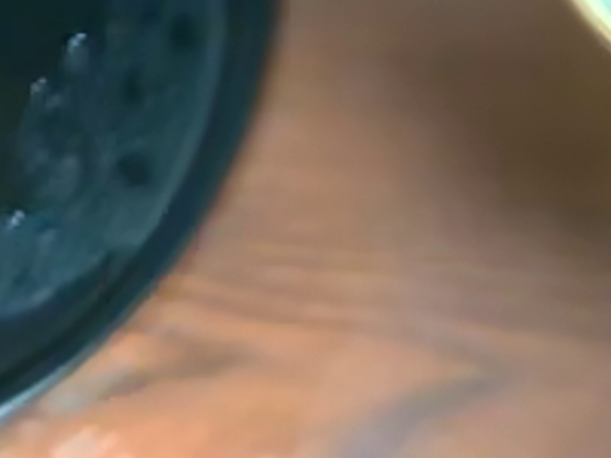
**What's the distance to the spot at (530, 380) from the camera position?
1) 0.160 metres
2) 0.349 metres**
2

**What's the distance to the spot at (319, 435) from the camera position?
1) 0.033 metres
2) 0.345 metres
3) 0.072 metres
4) 0.158 metres**
2

**What's the distance to the spot at (591, 193) from the camera position?
1) 0.361 metres
2) 0.696 metres
3) 1.340 metres
4) 2.579 metres**
1

**What's the distance to the spot at (572, 7) from the camera position?
1) 0.805 metres
2) 0.375 metres**
2

